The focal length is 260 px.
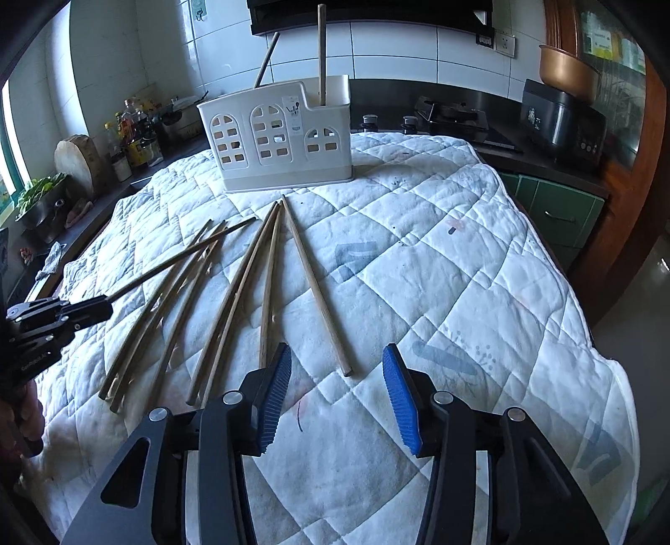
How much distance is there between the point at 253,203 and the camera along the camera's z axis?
1.014ft

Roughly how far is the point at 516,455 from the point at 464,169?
399mm

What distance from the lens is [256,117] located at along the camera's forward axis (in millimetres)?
252

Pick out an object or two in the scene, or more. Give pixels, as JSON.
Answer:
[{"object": "window", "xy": [4, 138]}, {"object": "dark counter", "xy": [544, 161]}]

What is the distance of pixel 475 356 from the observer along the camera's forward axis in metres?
0.15

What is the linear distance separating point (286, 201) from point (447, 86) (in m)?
0.94

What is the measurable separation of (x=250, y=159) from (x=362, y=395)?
30.6 centimetres

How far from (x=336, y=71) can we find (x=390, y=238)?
0.94 metres

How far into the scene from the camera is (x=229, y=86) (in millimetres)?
797

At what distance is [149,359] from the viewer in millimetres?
167

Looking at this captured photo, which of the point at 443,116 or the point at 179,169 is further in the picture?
the point at 443,116

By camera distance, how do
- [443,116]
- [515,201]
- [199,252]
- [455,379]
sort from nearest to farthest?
1. [455,379]
2. [199,252]
3. [515,201]
4. [443,116]

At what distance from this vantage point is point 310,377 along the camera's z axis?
0.515 feet

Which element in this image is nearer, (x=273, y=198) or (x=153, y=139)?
(x=273, y=198)

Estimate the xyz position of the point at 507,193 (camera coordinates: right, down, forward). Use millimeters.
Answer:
(252, -134, 295)

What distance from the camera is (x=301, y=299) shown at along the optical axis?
0.657 ft

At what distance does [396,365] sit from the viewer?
0.318ft

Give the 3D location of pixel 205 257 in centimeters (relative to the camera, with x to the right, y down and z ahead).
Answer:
(-13.3, -2.9, 24.4)
